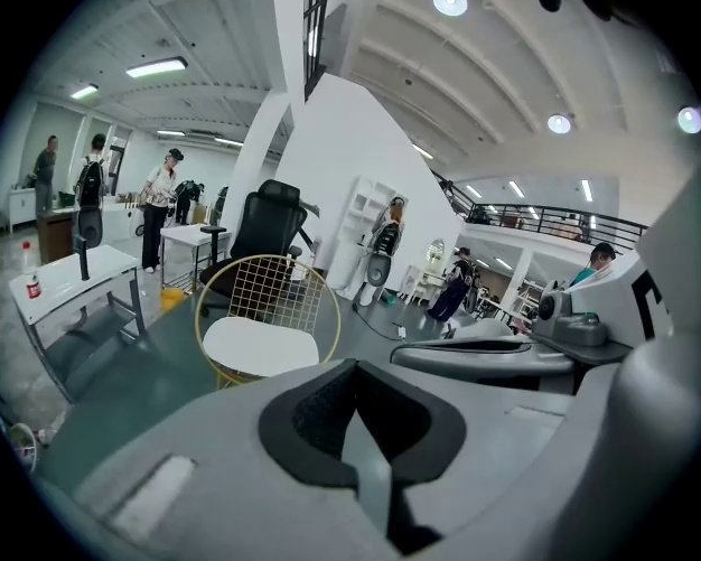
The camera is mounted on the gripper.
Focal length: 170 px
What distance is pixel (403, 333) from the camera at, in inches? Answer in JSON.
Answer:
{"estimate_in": 79}
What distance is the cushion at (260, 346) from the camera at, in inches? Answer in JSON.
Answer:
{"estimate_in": 21}
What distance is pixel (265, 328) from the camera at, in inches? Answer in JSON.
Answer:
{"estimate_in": 25}
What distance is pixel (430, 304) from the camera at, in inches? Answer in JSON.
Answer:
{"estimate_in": 134}
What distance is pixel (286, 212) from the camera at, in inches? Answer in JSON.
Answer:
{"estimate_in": 50}
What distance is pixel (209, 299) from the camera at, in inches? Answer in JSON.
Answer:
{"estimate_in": 47}
